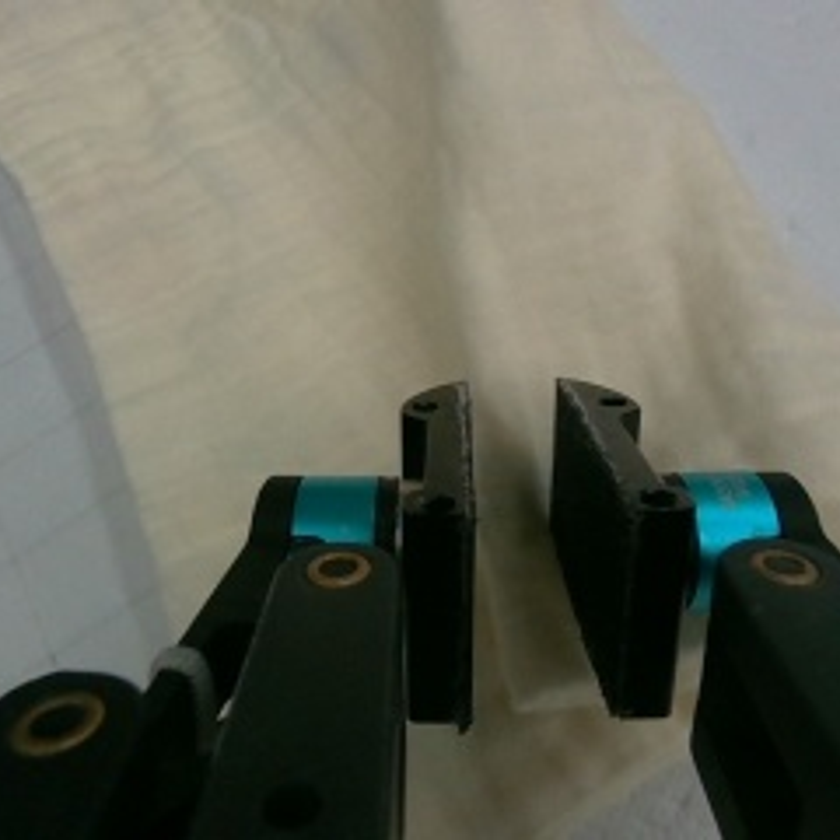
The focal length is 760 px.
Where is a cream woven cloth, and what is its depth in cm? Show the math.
Pixel: (379, 197)
Opposite edges: (135, 478), (720, 148)
Span in the image = √((720 - 135)² + (478 - 148)²) = 672 px
Physical span ≈ 12.7 cm
Depth = focal length × physical span / span in the image = 760 × 12.7 / 672 = 14.4 cm
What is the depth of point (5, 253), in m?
0.165
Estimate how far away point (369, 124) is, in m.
0.162
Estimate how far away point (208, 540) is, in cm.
13.3
